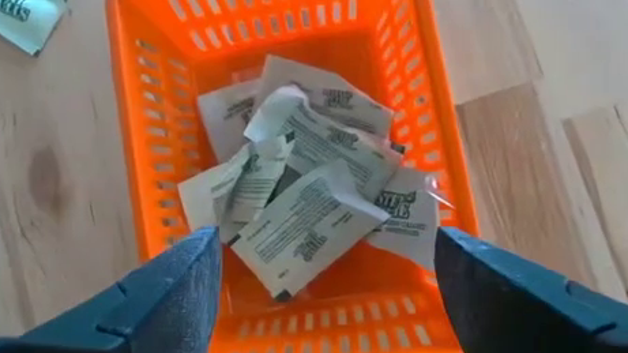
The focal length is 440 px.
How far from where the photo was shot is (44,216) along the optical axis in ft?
0.696

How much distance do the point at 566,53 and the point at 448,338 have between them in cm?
14.0

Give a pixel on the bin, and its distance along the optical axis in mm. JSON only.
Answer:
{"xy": [134, 126], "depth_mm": 153}

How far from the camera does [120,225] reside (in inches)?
8.27

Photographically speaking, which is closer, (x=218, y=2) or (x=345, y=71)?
(x=218, y=2)

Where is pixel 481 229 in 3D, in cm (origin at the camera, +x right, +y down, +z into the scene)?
(7.4, 2.4, 20.3)

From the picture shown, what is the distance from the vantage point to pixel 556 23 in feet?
0.677

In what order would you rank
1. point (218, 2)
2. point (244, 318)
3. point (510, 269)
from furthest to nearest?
point (244, 318) > point (218, 2) > point (510, 269)

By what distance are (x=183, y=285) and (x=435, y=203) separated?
3.92 inches

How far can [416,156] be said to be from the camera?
0.582 ft

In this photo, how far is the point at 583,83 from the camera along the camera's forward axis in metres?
0.204

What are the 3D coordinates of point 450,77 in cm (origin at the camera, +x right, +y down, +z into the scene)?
(6.2, -4.6, 20.7)

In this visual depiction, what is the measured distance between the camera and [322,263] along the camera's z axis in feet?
0.590

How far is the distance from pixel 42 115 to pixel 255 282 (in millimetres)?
136

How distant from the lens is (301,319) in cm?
19.0

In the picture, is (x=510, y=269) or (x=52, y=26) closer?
(x=510, y=269)

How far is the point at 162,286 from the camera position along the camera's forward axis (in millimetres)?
73

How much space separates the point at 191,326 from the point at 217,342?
10.5 centimetres
